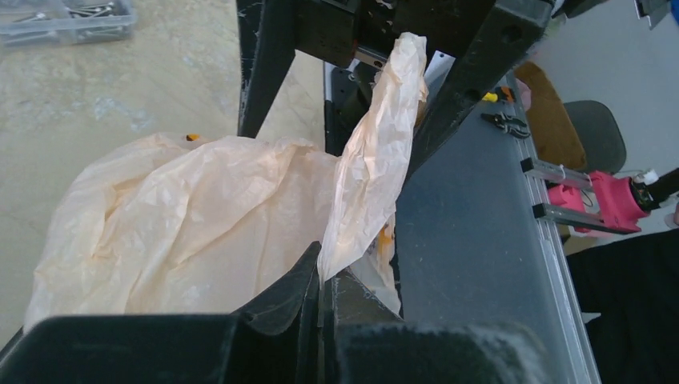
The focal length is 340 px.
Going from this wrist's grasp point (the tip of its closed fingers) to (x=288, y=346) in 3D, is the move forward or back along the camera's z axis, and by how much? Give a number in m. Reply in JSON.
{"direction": "back", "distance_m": 0.093}

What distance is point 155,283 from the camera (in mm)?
149

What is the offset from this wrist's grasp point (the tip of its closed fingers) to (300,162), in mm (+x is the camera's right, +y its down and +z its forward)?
(-15, -41, 31)

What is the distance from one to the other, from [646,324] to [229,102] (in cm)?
99.8

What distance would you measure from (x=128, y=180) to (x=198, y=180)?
0.045 meters

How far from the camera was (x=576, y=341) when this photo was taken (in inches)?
25.84

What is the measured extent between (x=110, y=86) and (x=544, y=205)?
2.631ft

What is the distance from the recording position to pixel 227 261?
158 millimetres

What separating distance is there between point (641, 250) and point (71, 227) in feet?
3.756

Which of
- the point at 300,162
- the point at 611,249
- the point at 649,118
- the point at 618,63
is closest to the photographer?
the point at 300,162

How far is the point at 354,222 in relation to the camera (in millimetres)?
121

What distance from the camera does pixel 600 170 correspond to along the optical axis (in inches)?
46.05

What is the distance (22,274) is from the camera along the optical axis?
30.1 centimetres

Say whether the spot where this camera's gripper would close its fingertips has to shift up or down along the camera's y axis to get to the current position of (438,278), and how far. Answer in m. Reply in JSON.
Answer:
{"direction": "down", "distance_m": 0.108}

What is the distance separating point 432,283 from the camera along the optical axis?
1.752 ft

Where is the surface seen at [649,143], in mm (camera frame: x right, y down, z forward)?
(1119, -189, 1248)

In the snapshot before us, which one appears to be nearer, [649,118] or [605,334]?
[605,334]

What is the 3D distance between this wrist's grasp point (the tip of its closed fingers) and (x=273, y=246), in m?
0.030

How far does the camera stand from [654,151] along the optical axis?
4.050ft

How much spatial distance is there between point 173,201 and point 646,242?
44.29 inches

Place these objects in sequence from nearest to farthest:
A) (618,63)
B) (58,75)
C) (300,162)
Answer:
(300,162)
(58,75)
(618,63)

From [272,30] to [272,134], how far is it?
12.45 inches

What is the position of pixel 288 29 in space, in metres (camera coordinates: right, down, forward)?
(-0.032, -0.096, 0.197)

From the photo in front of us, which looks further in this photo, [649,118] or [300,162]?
[649,118]

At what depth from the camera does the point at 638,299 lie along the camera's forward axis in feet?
2.656

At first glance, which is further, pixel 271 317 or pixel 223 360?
pixel 271 317

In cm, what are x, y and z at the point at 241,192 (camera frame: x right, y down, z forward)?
(-5.1, -0.1, 17.1)
